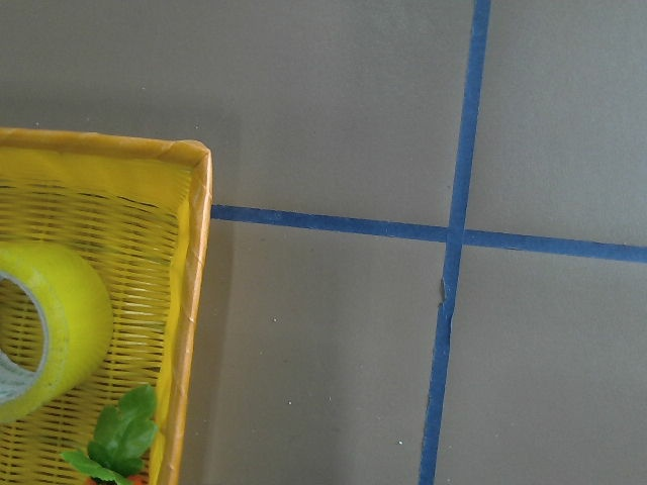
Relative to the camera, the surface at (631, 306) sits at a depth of 0.295 meters.
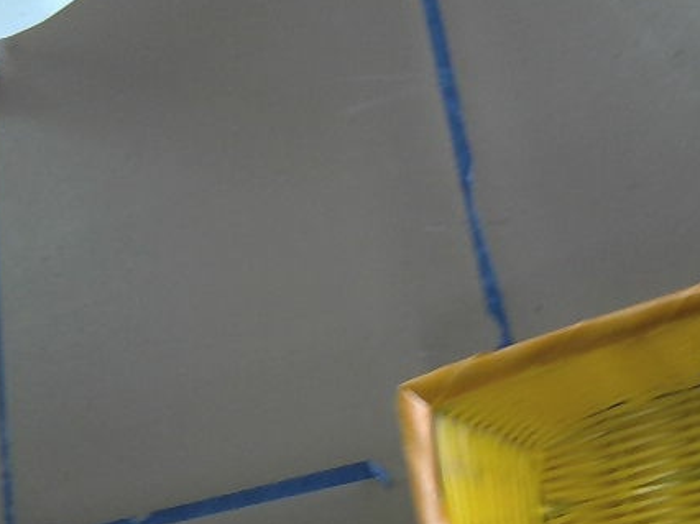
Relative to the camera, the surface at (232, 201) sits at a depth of 0.497 meters.
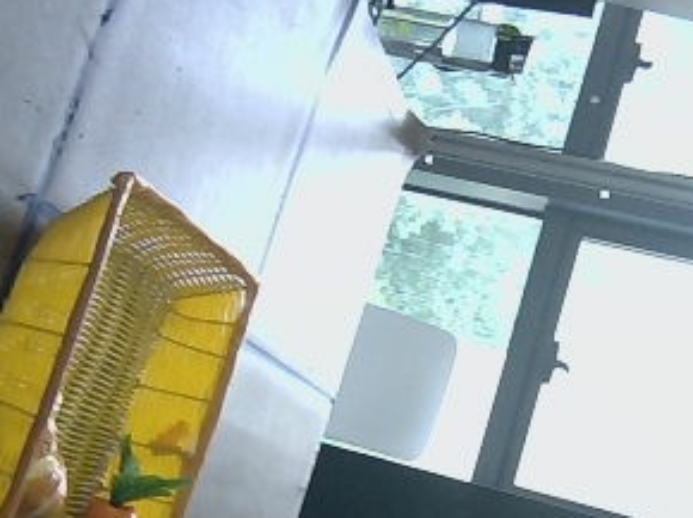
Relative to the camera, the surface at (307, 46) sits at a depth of 1.337 meters.
